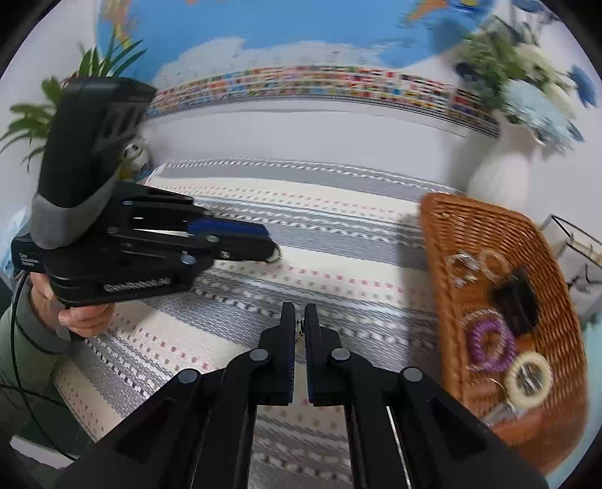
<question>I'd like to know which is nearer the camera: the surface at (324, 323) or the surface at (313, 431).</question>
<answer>surface at (313, 431)</answer>
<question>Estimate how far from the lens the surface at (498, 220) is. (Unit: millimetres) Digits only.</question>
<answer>199</answer>
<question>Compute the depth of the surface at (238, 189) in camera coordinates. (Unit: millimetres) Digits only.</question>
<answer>348</answer>
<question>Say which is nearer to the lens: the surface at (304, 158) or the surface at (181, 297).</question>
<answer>surface at (181, 297)</answer>
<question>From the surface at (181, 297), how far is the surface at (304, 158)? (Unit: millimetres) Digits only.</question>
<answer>296</answer>
